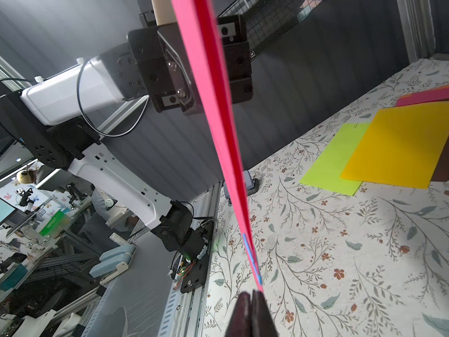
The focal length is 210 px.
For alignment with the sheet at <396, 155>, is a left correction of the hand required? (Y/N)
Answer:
N
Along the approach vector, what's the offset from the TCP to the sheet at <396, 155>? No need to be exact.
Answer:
32 centimeters forward.
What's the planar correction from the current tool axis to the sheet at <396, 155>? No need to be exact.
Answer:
27 centimeters right, 4 centimeters down.
